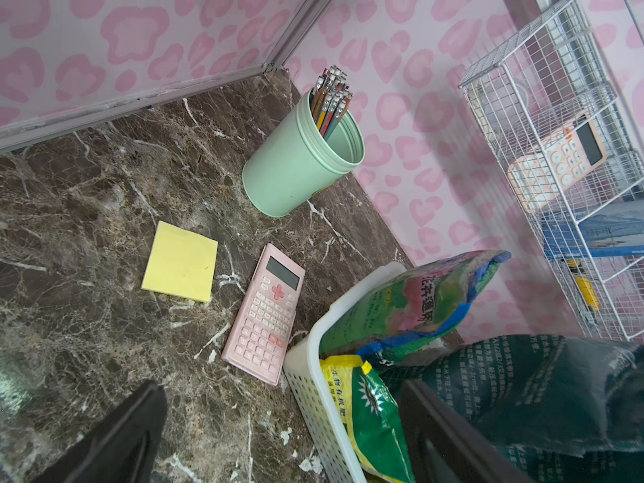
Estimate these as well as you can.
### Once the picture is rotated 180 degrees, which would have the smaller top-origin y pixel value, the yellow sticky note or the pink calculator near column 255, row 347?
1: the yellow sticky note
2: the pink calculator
2

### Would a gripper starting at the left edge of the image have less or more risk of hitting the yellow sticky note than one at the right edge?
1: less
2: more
2

